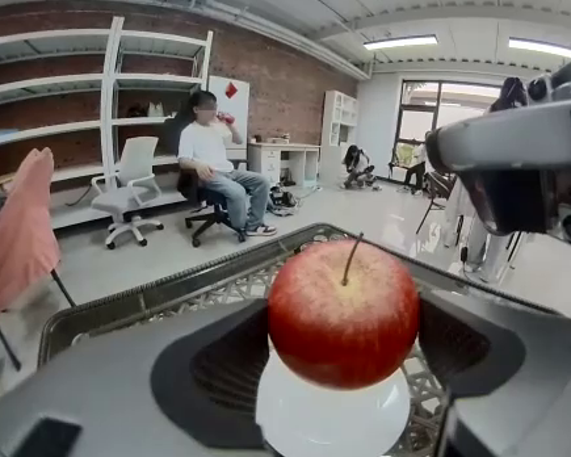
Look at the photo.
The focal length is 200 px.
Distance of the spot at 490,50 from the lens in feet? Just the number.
3.7

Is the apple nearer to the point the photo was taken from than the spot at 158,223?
yes

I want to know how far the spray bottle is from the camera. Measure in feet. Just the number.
not in the image

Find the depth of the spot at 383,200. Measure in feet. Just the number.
8.7

